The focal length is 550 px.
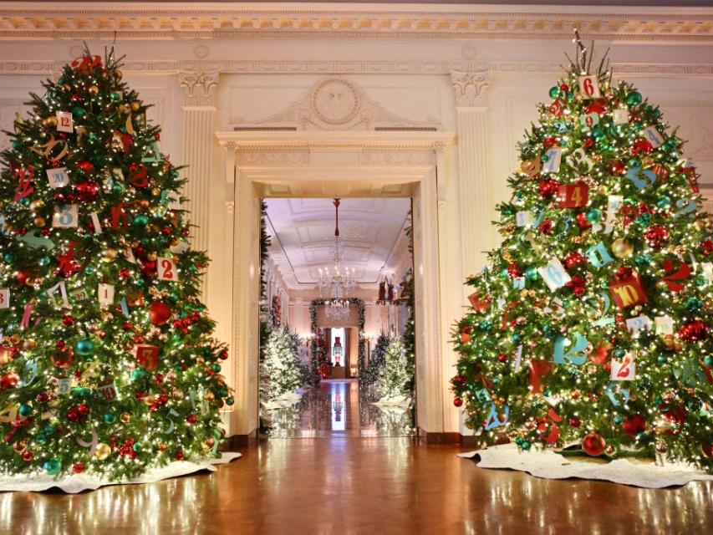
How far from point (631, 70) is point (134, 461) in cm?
701

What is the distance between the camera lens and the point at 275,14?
6.56 metres

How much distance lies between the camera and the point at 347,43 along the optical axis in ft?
22.5

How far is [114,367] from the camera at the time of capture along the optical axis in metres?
4.19

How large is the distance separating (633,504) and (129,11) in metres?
6.94

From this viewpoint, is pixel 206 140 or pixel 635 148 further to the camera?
pixel 206 140

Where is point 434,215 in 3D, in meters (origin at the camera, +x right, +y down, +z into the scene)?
(0.93, -0.63, 6.68)

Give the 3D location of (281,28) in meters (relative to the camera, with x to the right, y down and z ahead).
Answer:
(-0.92, -2.91, 6.76)

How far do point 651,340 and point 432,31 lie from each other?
4504 mm

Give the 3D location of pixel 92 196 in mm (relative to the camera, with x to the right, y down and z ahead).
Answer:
(-2045, -547, 4261)

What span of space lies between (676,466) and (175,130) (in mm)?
6094

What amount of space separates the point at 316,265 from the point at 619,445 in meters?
16.8

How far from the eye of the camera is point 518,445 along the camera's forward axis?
15.7 ft

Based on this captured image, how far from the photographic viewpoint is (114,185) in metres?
4.40

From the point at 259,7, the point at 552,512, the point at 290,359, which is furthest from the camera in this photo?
the point at 290,359

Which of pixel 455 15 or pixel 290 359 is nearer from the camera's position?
pixel 455 15

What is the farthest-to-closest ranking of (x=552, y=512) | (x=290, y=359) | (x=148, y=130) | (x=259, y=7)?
(x=290, y=359)
(x=259, y=7)
(x=148, y=130)
(x=552, y=512)

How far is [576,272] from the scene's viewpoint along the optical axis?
14.9 feet

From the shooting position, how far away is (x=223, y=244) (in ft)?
21.3

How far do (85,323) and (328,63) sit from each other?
4292mm

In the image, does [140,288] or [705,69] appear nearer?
[140,288]

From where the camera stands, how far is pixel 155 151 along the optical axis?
186 inches

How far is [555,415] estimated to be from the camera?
4581 mm
